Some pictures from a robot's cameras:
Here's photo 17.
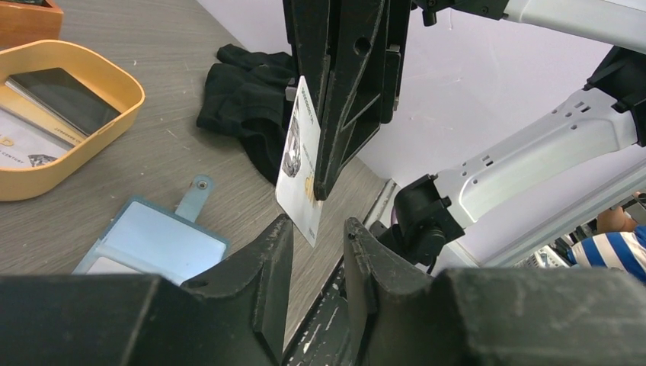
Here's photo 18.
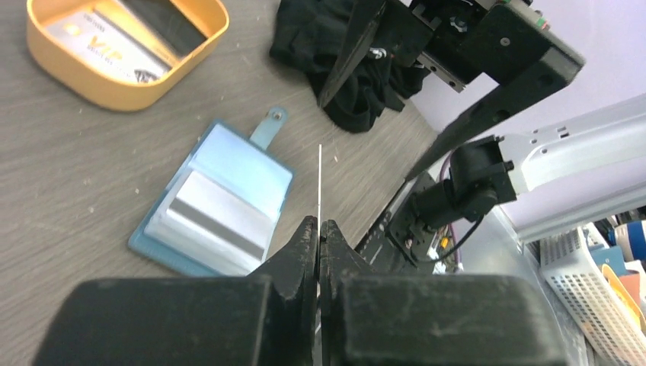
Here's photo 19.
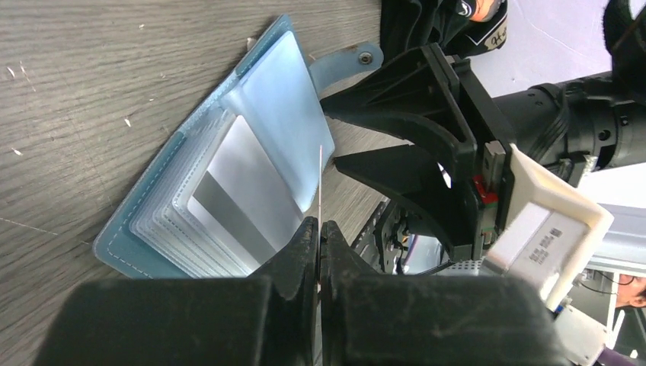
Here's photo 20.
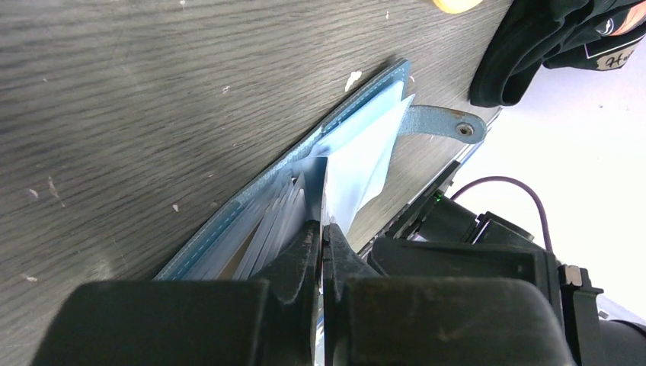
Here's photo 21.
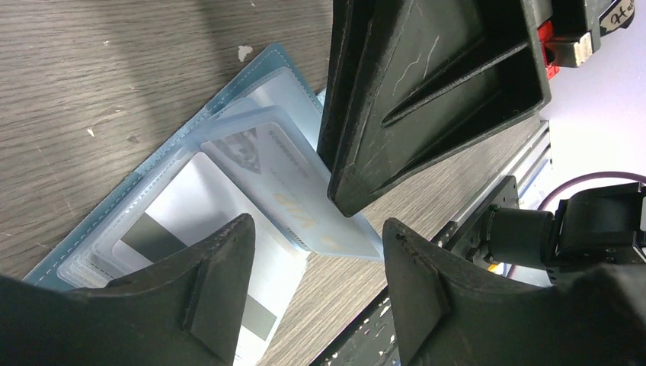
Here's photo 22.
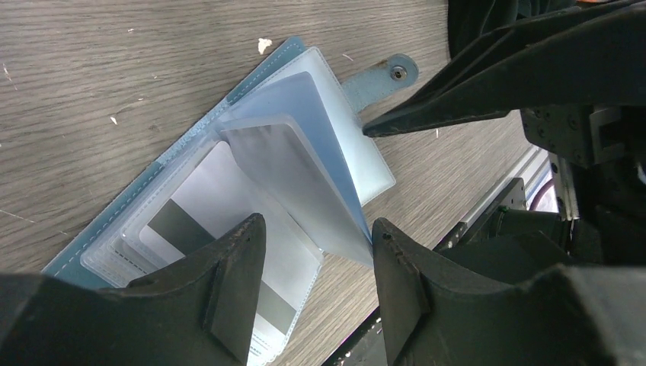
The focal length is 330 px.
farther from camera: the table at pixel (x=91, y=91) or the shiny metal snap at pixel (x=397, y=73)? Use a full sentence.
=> As for the table at pixel (x=91, y=91) and the shiny metal snap at pixel (x=397, y=73), the farther away is the shiny metal snap.
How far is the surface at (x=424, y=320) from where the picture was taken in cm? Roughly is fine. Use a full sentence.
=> The range from the camera to the surface at (x=424, y=320) is 7 centimeters.
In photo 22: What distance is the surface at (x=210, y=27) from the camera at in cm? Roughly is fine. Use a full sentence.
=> The camera's distance to the surface at (x=210, y=27) comes out to 15 centimeters.
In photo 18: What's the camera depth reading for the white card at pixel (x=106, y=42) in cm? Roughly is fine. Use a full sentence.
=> Looking through the camera, the white card at pixel (x=106, y=42) is about 29 centimeters away.
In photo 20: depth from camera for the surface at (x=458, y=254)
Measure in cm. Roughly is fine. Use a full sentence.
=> The camera sees the surface at (x=458, y=254) at a depth of 18 centimeters.
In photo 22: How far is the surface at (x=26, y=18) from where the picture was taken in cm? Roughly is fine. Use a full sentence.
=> The range from the camera to the surface at (x=26, y=18) is 11 centimeters.
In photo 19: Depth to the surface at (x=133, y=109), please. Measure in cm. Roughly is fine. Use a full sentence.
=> By my estimate, the surface at (x=133, y=109) is 12 centimeters from the camera.
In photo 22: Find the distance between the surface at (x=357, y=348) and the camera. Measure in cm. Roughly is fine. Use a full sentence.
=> The depth of the surface at (x=357, y=348) is 23 centimeters.
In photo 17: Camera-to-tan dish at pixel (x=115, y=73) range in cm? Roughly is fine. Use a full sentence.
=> The picture puts the tan dish at pixel (x=115, y=73) at a depth of 35 centimeters.
